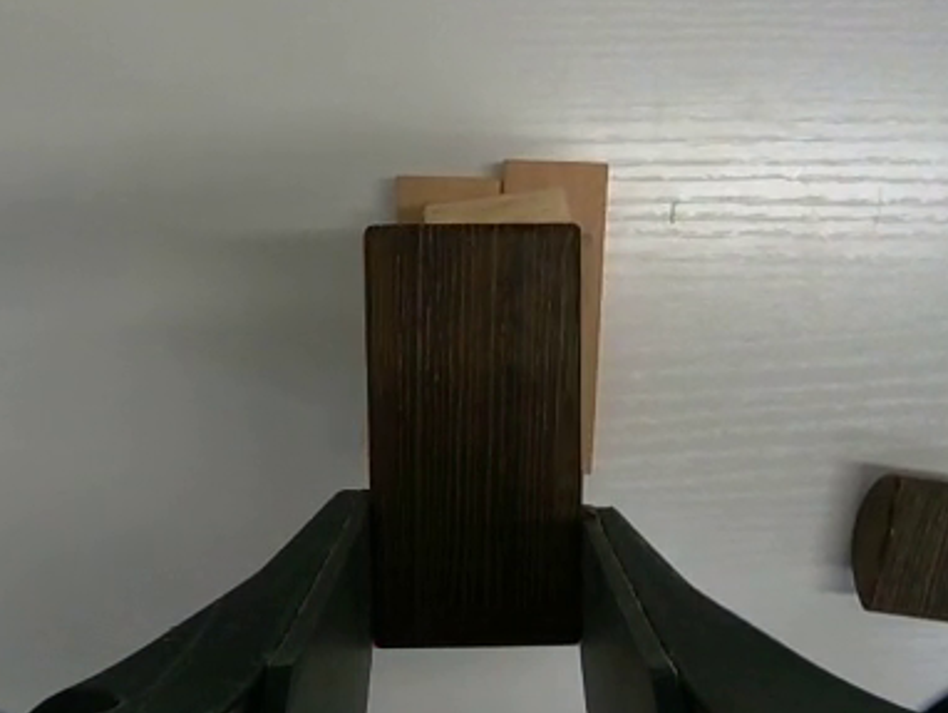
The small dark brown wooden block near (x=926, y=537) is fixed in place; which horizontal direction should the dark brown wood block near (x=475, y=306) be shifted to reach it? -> right
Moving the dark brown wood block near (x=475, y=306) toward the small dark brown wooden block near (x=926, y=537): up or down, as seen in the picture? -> down
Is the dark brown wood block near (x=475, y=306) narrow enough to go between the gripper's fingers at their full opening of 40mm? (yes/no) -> Yes.
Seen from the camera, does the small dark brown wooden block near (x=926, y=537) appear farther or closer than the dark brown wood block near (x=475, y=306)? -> farther
